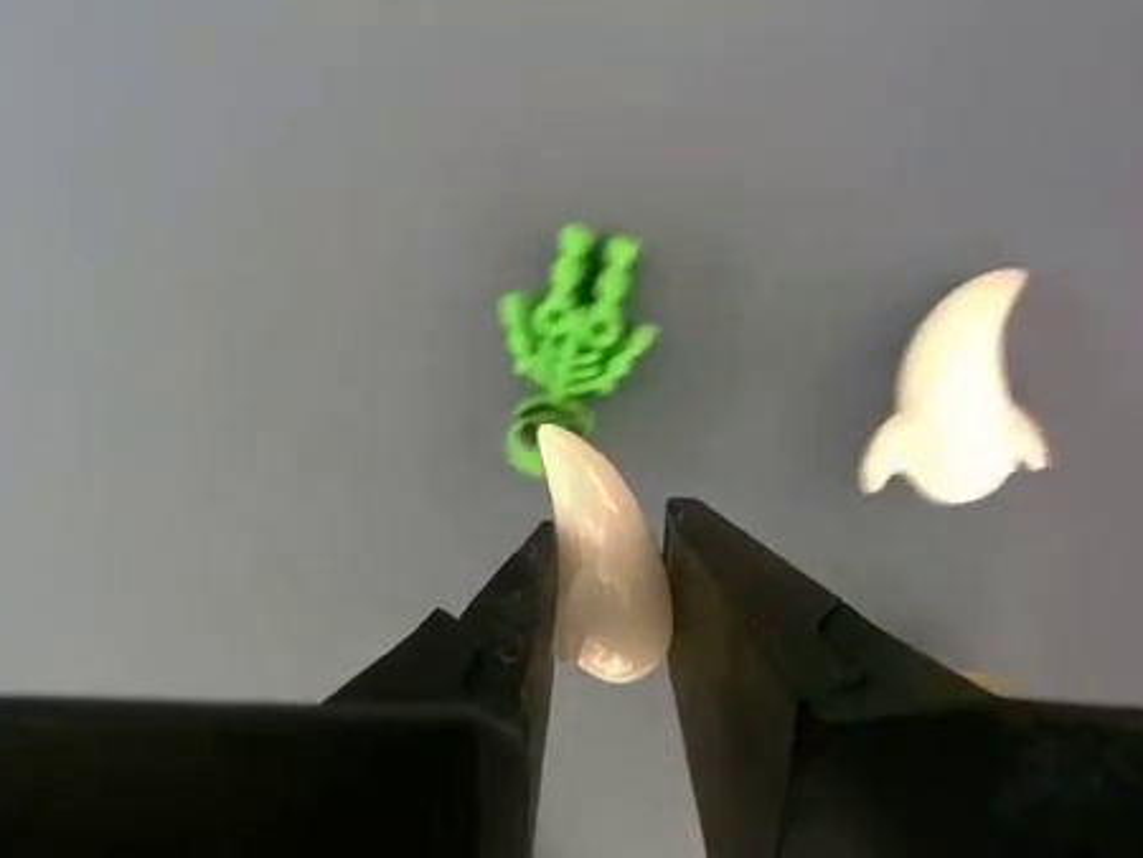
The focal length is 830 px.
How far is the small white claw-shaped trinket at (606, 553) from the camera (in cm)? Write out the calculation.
True span ≈ 2.9 cm
Opposite edges: (598, 451), (617, 684)
Span in the image = √((617 - 598)² + (684 - 451)²) = 234 px
Depth = focal length × true span / span in the image = 830 × 2.9 / 234 = 10.3 cm
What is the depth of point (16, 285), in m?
0.132
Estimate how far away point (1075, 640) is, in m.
0.118
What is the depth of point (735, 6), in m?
0.110
